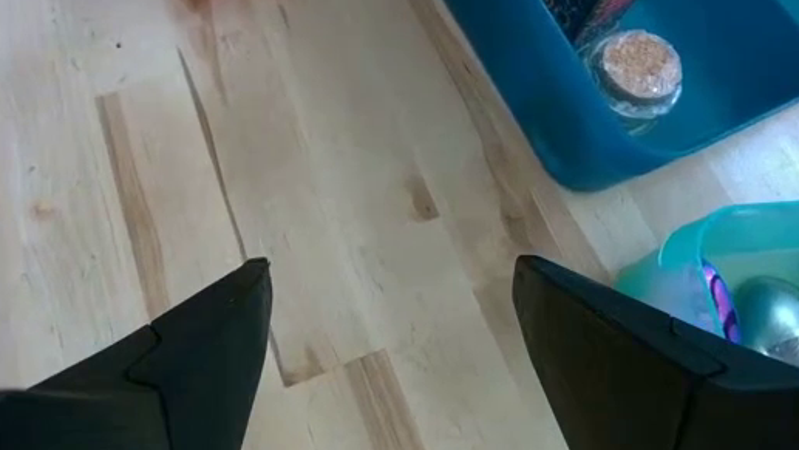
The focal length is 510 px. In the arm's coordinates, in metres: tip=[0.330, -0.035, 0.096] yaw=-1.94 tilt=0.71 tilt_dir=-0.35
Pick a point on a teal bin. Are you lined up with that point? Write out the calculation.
Teal bin: at (784, 240)
Where the gripper would land if lowered vertically: (386, 332)
Gap right in the picture ~ 0.171 m
Gap up in the picture ~ 0.037 m
Picture right, in the arm's axes = (cos(yaw), sin(yaw)) = (cos(-1.94), sin(-1.94)) = (-0.361, -0.933)
Picture up, in the arm's axes = (-sin(yaw), cos(yaw)) = (0.933, -0.361)
Move = gap right * picture right + gap up * picture up = 0.171 * (-0.361, -0.933) + 0.037 * (0.933, -0.361) = (-0.027, -0.173) m
New position = tip + move = (0.330, -0.035) + (-0.027, -0.173) = (0.303, -0.208) m
Length of the move = sqrt((-0.027)**2 + (-0.173)**2) = 0.175 m
Lined up (within 0.02 m)? 0.175 >= 0.02, so no
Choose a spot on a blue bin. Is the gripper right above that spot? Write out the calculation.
Blue bin: at (750, 2)
Where the gripper would land if lowered vertically: (386, 332)
Gap right in the picture ~ 0.200 m
Gap up in the picture ~ 0.173 m
Picture right, in the arm's axes = (cos(yaw), sin(yaw)) = (cos(-1.94), sin(-1.94)) = (-0.361, -0.933)
Picture up, in the arm's axes = (-sin(yaw), cos(yaw)) = (0.933, -0.361)
Move = gap right * picture right + gap up * picture up = 0.200 * (-0.361, -0.933) + 0.173 * (0.933, -0.361) = (0.089, -0.249) m
New position = tip + move = (0.330, -0.035) + (0.089, -0.249) = (0.419, -0.284) m
Length of the move = sqrt(0.089**2 + (-0.249)**2) = 0.264 m
Lined up (within 0.02 m)? 0.264 >= 0.02, so no
